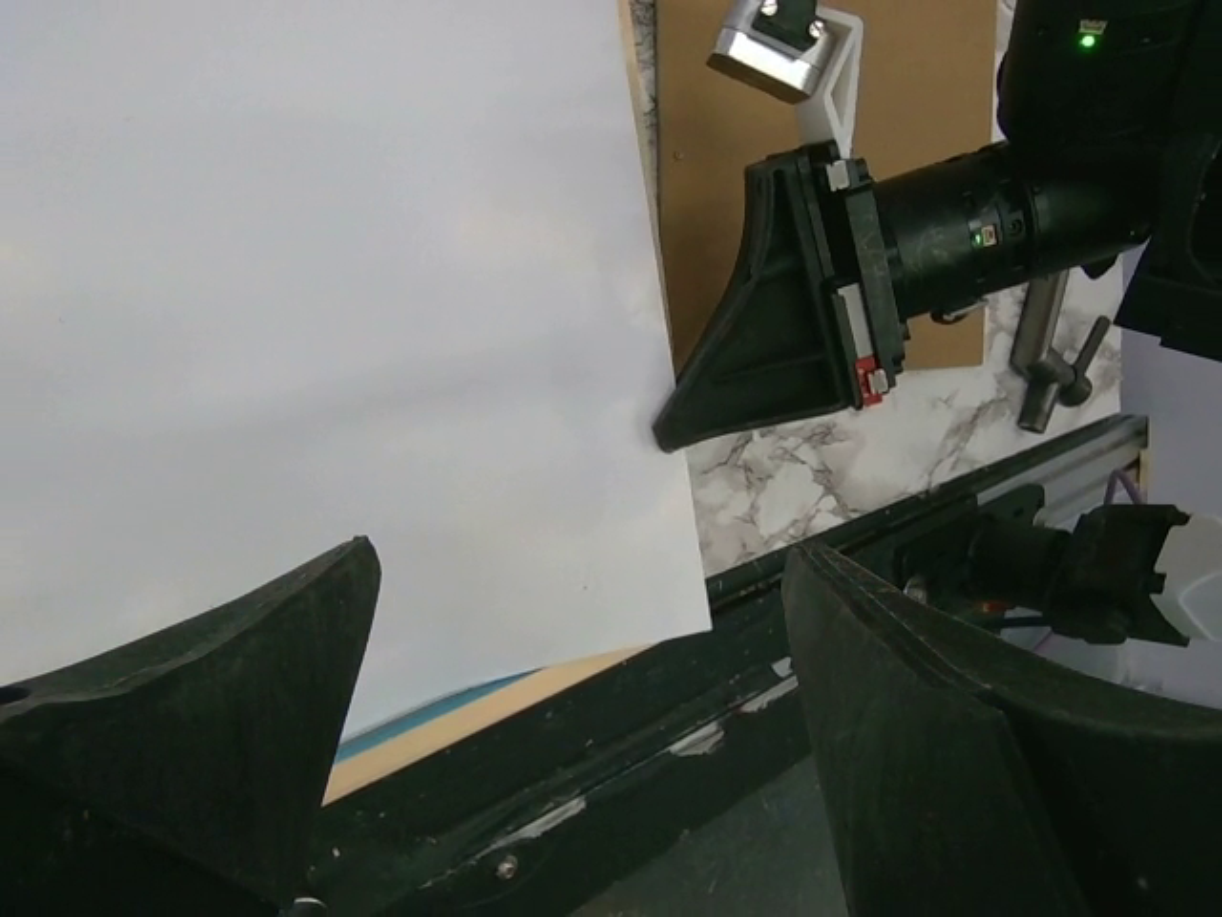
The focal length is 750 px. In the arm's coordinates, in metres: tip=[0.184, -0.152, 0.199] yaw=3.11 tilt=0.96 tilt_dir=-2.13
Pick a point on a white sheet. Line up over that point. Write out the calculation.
White sheet: at (329, 268)
Where the gripper would land: (332, 480)
Gap right in the image ≈ 0.001 m
Gap up in the image ≈ 0.083 m
Image right, in the arm's axes = (cos(yaw), sin(yaw)) = (cos(3.11), sin(3.11)) = (-1.000, 0.032)
Image up, in the arm's axes = (-sin(yaw), cos(yaw)) = (-0.032, -1.000)
Move = gap right × image right + gap up × image up = 0.001 × (-1.000, 0.032) + 0.083 × (-0.032, -1.000) = (-0.004, -0.083) m
Goal = tip + move = (0.184, -0.152) + (-0.004, -0.083) = (0.180, -0.235) m
Distance to move = √((-0.004)² + (-0.083)²) = 0.083 m
Lined up before moving (within 0.02 m)? 0.083 ≥ 0.02, so no
